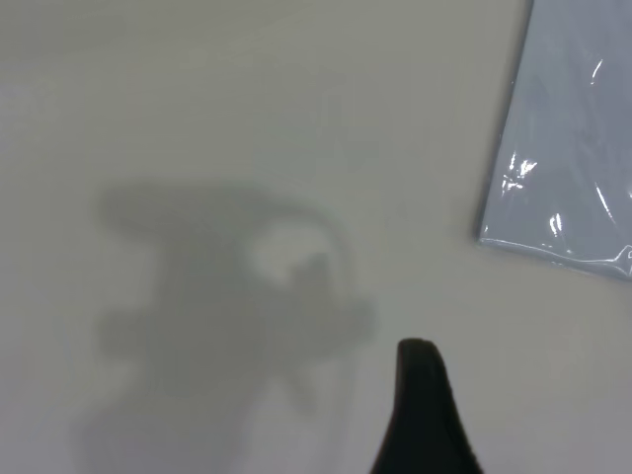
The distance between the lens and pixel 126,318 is 336 mm.
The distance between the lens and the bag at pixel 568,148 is 381 mm.
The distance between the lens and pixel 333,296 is 356 mm.
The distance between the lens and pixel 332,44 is 356 mm.
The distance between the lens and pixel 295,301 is 352 mm.
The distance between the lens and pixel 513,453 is 376 mm.
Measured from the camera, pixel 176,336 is 341 mm away.
